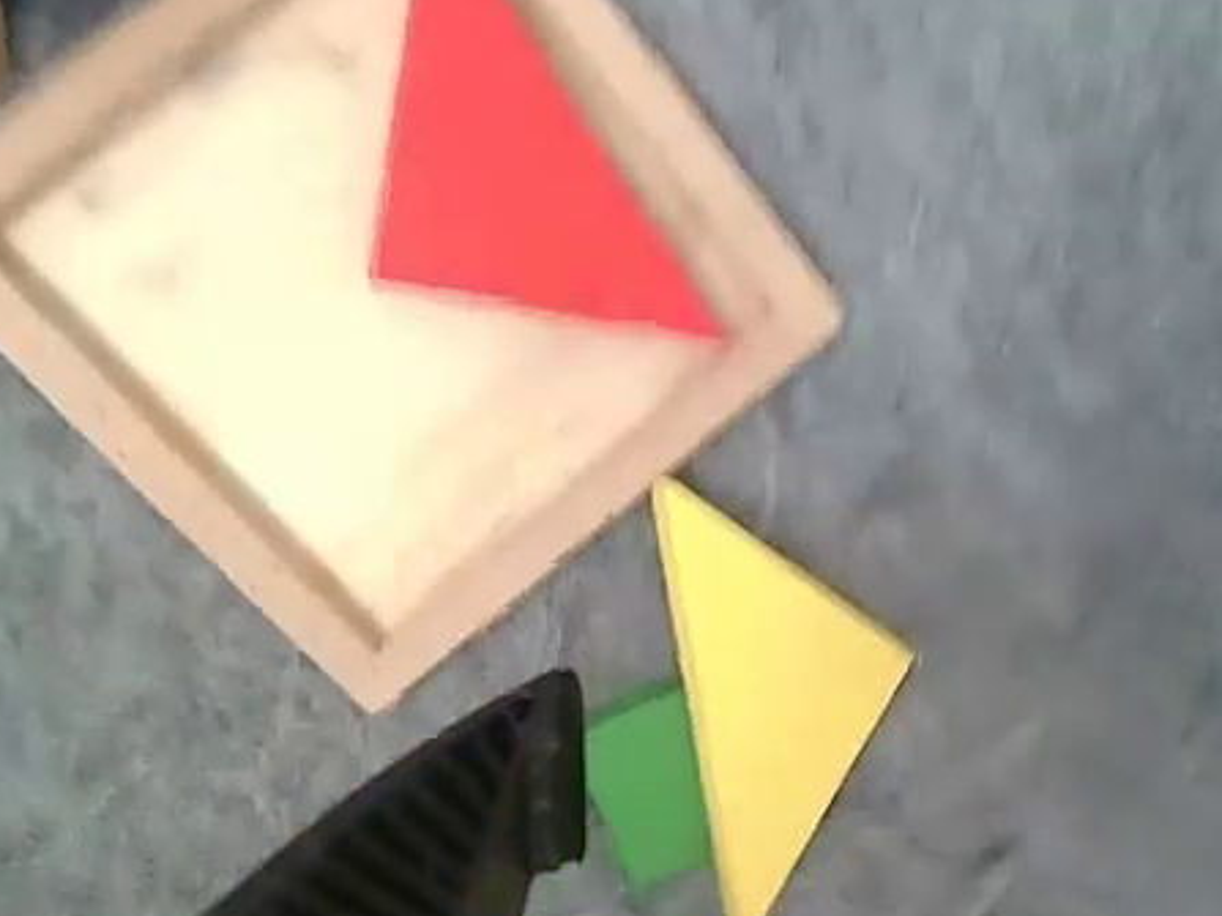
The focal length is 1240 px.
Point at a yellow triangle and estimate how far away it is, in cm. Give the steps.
Position in the image: (794, 676)
Endpoints: (694, 711), (903, 673)
Size in pixels = sqrt((903 - 694)^2 + (711 - 673)^2) = 212 px
Actual size ≈ 4.5 cm
Depth = focal length * actual size / size in pixels = 1240 * 4.5 / 212 = 26.3 cm
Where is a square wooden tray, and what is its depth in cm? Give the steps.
Position in the image: (148, 231)
Endpoints: (119, 468), (637, 39)
Size in pixels = sqrt((637 - 119)^2 + (468 - 39)^2) = 673 px
Actual size ≈ 12.1 cm
Depth = focal length * actual size / size in pixels = 1240 * 12.1 / 673 = 22.3 cm
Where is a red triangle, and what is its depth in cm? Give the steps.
Position in the image: (507, 203)
Endpoints: (377, 241), (580, 112)
Size in pixels = sqrt((580 - 377)^2 + (241 - 112)^2) = 241 px
Actual size ≈ 4.3 cm
Depth = focal length * actual size / size in pixels = 1240 * 4.3 / 241 = 22.1 cm
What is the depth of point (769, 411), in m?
0.253
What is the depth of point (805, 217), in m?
0.245
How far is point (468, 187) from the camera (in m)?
0.224
